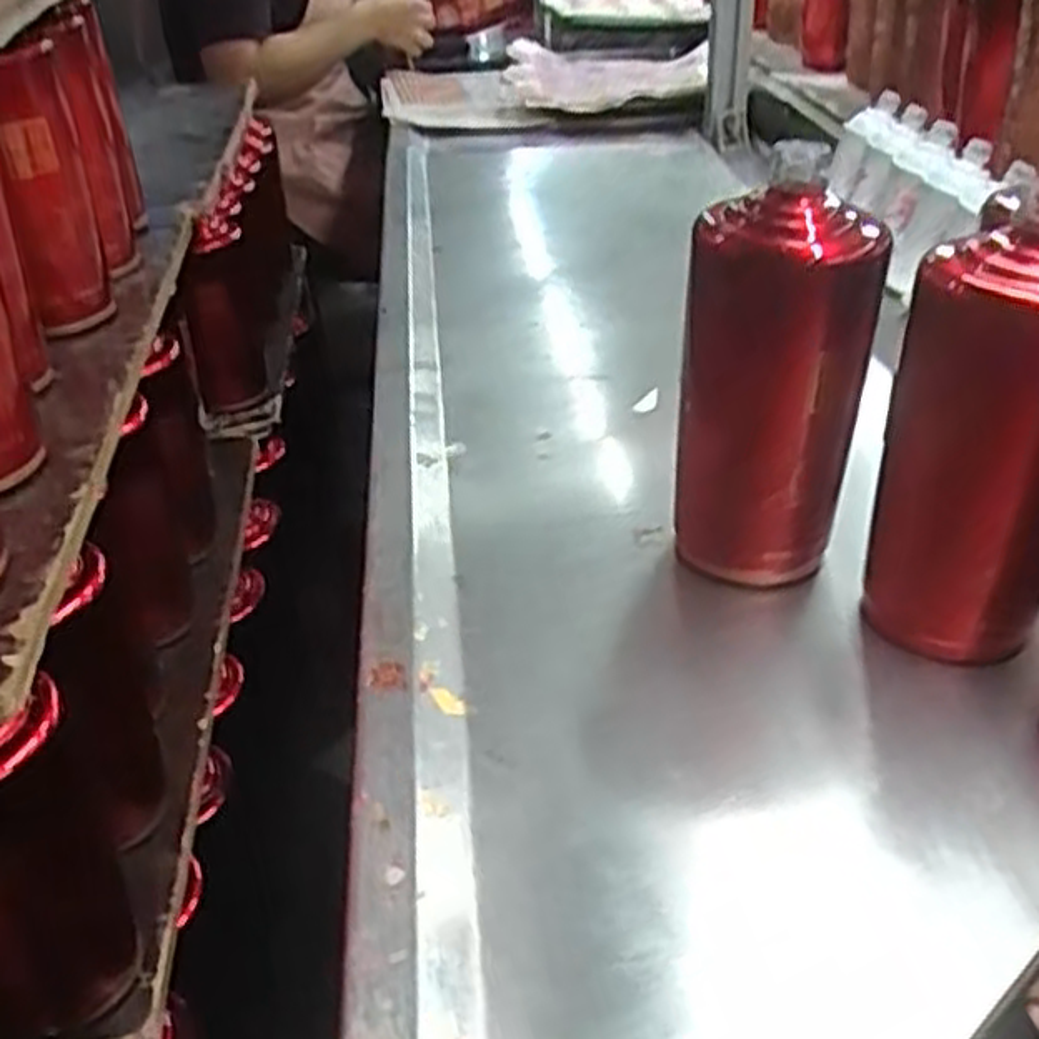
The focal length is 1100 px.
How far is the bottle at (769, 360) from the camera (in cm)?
49.5
